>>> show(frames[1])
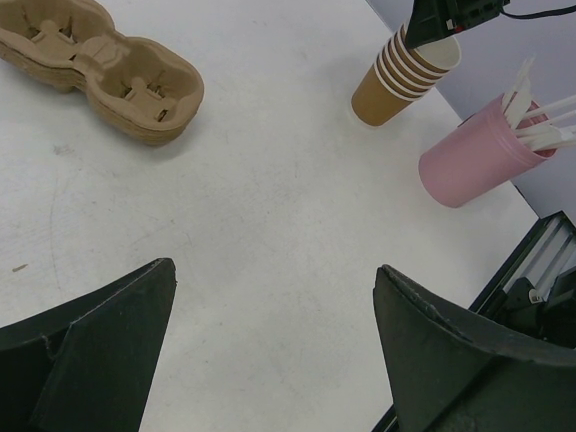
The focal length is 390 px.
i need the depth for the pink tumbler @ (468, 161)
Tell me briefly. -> 54.7 cm or so.
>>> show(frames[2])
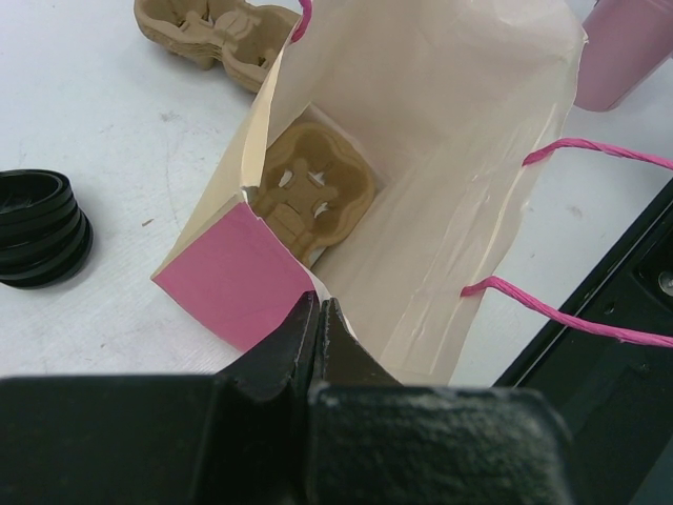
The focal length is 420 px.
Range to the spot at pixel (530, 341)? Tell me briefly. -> 42.0 cm.
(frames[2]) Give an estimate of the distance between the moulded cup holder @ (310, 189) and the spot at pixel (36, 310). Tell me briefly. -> I'd say 27.2 cm.
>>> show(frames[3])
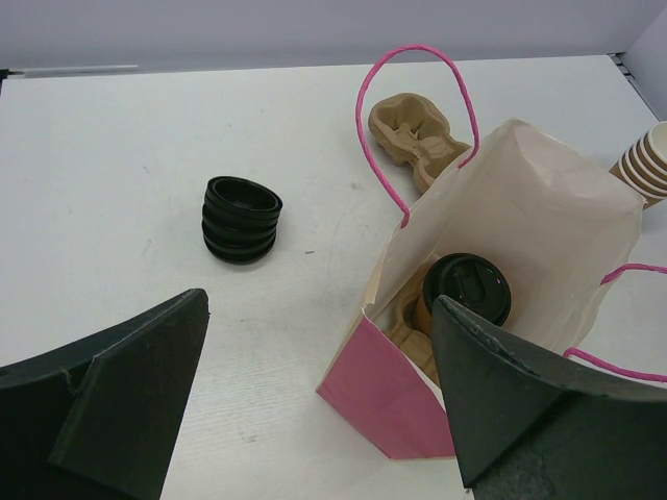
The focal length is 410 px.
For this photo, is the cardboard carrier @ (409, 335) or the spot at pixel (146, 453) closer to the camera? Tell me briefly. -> The spot at pixel (146, 453) is closer.
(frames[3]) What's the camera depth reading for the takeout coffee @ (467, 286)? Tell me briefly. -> 40.2 cm, roughly.
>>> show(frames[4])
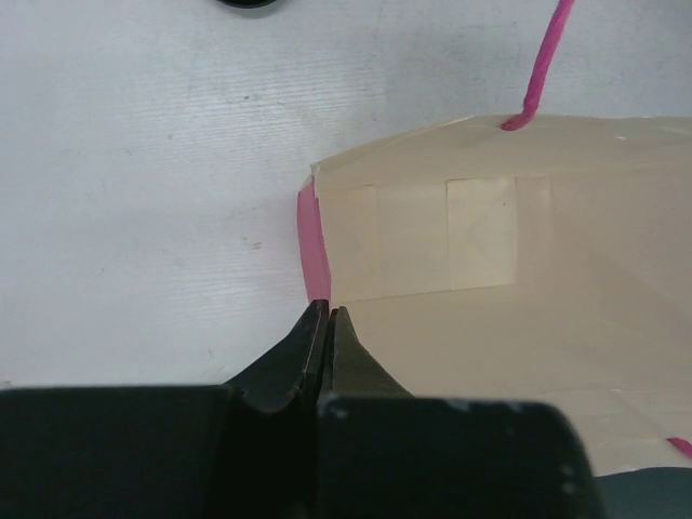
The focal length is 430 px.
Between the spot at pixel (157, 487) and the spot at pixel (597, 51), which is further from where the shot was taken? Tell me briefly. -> That would be the spot at pixel (597, 51).
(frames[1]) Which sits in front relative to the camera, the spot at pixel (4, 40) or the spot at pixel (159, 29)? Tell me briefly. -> It looks like the spot at pixel (4, 40) is nearer.
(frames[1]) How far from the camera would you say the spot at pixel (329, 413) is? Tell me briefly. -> That's 41.4 cm.
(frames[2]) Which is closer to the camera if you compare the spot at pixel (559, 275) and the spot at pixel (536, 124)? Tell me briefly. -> The spot at pixel (536, 124) is closer.
